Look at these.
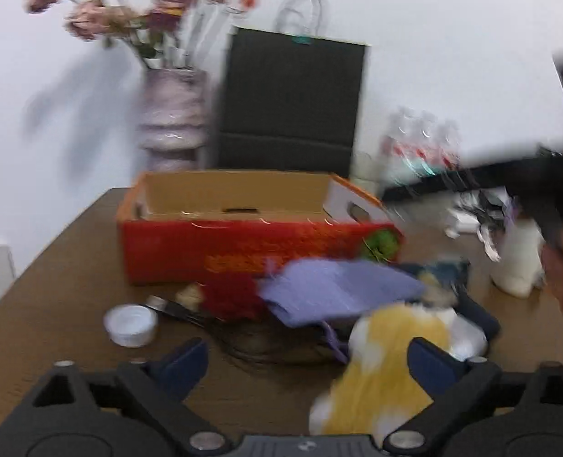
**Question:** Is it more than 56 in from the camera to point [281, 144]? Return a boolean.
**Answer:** False

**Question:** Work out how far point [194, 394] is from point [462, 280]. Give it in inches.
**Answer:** 10.2

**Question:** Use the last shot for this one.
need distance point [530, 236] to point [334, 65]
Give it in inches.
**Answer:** 17.0

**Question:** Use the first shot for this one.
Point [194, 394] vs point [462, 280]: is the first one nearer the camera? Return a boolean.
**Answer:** True

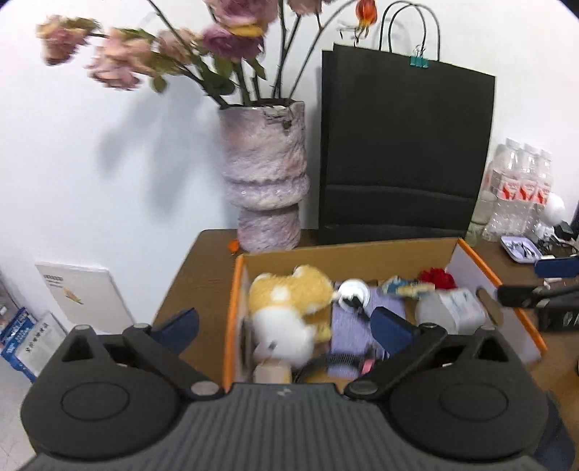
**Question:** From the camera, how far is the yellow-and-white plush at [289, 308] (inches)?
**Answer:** 11.1

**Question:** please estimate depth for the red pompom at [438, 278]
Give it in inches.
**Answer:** 13.1

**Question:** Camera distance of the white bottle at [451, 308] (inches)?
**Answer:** 10.7

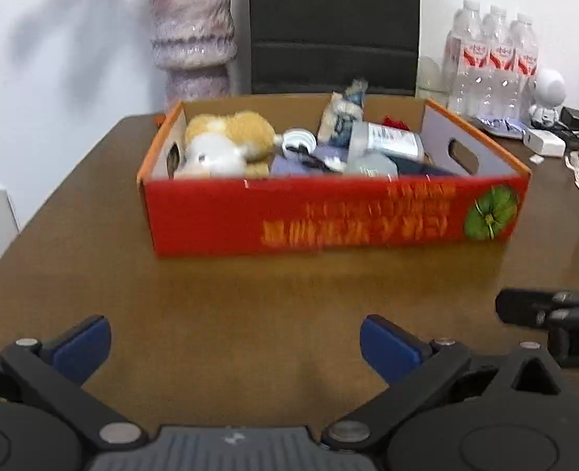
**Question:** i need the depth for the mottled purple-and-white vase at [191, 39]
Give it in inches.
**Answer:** 19.0

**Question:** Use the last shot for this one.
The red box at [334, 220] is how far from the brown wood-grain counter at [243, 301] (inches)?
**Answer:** 3.6

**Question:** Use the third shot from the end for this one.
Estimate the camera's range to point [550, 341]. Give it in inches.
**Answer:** 11.2

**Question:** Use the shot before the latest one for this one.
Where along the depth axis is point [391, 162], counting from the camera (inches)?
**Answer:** 13.8

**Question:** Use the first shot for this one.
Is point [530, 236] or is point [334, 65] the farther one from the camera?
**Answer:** point [334, 65]

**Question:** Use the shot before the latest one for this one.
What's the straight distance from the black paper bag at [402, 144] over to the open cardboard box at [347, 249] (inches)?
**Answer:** 6.6

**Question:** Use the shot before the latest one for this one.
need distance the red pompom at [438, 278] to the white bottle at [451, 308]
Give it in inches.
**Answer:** 2.7

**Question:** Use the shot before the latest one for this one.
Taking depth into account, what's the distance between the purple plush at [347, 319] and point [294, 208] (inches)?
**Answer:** 7.6

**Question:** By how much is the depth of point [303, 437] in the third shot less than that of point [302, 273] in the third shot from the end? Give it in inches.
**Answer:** 9.7

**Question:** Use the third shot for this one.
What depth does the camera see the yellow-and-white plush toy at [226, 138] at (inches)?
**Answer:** 15.7

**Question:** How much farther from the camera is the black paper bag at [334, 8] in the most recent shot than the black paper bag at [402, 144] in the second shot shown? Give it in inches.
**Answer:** 6.2

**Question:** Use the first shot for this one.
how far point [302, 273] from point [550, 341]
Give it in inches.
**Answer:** 11.8

